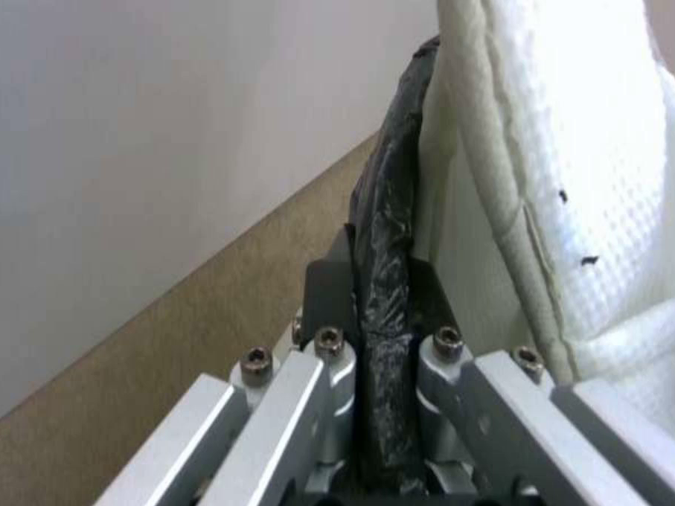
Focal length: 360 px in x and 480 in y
black bag visible?

yep

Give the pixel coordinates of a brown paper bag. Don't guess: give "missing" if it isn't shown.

missing

